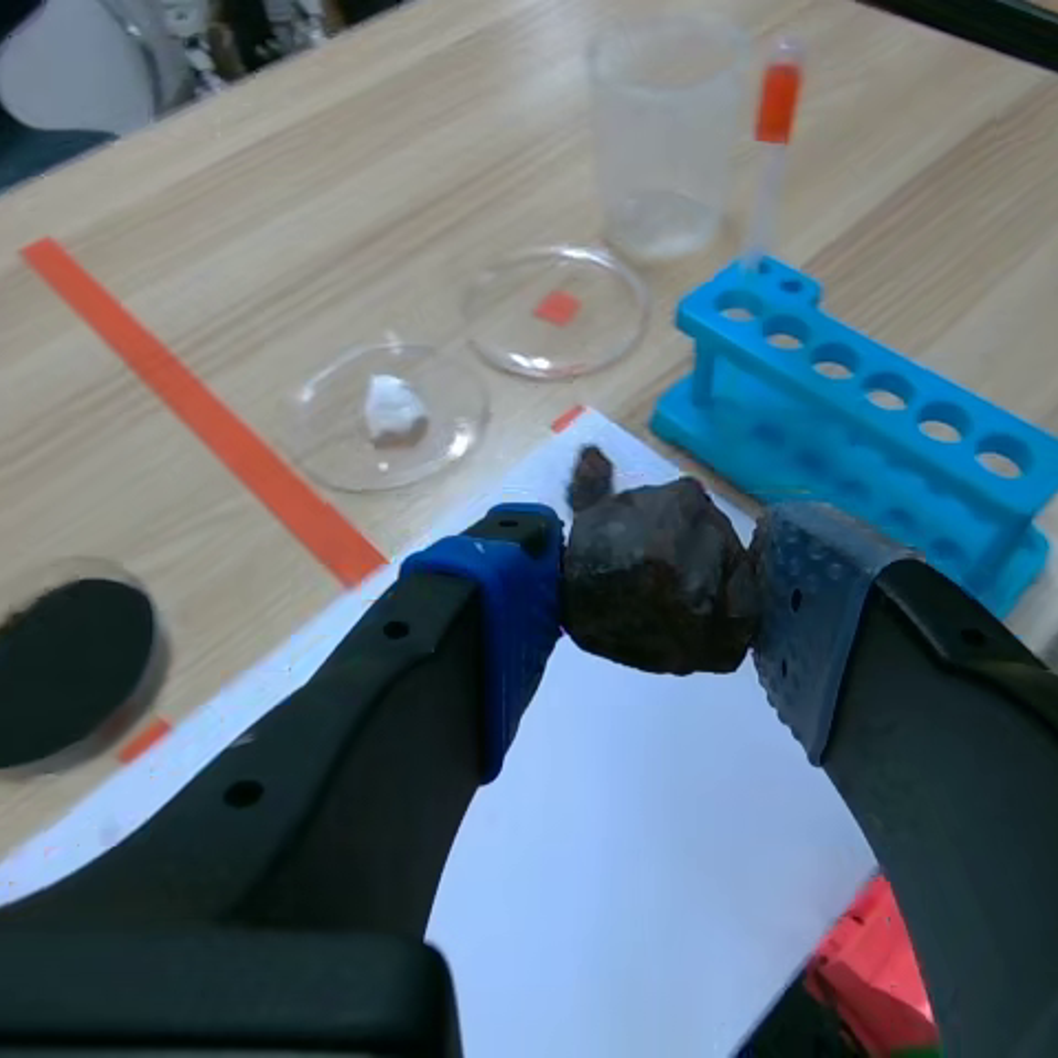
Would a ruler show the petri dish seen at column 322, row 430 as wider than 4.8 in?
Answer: No
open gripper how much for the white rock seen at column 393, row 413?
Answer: About 1.0 in
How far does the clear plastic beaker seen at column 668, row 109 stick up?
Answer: About 3.7 in
